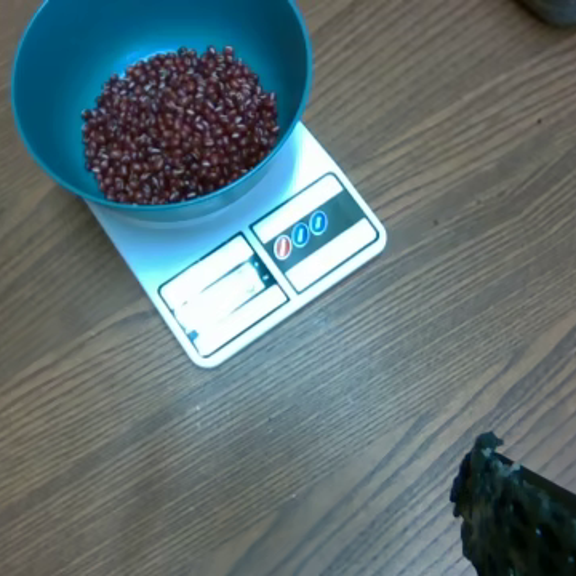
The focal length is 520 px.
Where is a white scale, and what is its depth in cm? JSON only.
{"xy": [232, 266], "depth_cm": 34.2}
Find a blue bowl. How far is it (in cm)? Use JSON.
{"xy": [90, 37], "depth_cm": 33.4}
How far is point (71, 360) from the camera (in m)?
0.36
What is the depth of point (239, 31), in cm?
33.8
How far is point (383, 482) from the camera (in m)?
0.32
